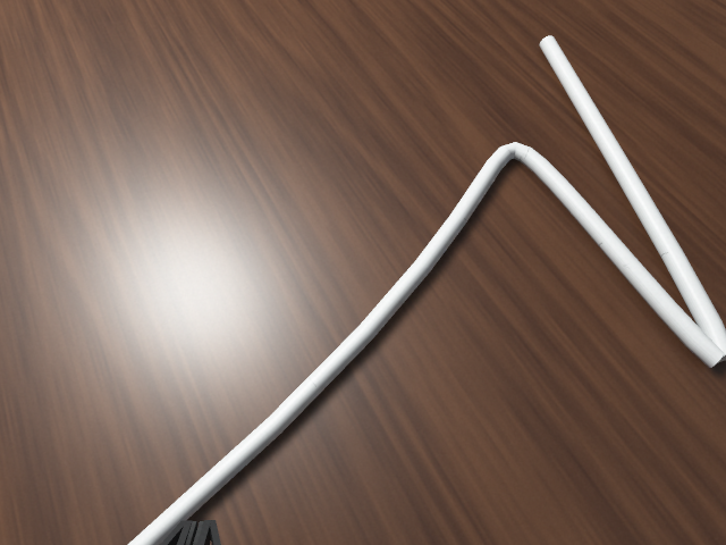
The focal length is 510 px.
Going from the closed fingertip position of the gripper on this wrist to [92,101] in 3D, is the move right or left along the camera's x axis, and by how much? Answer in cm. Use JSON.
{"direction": "left", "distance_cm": 9.8}

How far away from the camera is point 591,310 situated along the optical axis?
0.186 metres

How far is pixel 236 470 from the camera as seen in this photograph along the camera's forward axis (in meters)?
0.163

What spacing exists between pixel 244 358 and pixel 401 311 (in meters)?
0.060

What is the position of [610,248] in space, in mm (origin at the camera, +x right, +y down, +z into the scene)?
(88, -9, 191)

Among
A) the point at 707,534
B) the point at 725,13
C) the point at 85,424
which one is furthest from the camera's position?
the point at 725,13

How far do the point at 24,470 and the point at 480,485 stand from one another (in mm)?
156

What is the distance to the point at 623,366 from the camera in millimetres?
177

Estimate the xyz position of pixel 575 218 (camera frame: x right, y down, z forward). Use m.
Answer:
(0.080, -0.020, 0.201)

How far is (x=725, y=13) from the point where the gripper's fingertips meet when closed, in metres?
0.301

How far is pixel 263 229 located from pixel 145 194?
6.0 centimetres

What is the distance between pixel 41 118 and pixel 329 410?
21.2 cm

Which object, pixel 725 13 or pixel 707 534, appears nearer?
pixel 707 534

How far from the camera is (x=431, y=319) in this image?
7.41 inches

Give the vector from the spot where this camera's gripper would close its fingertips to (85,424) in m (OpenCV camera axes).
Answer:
(-0.059, -0.010, 0.051)

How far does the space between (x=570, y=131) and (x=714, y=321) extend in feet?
0.306

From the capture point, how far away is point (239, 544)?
0.158m

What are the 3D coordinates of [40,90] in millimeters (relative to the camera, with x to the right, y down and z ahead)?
(-172, -97, 260)

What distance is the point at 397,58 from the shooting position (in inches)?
9.85

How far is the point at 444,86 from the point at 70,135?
0.600 ft

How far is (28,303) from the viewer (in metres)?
0.201

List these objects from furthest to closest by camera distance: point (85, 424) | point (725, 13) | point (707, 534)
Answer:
point (725, 13), point (85, 424), point (707, 534)

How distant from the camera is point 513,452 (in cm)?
16.6

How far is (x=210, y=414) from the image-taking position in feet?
0.580
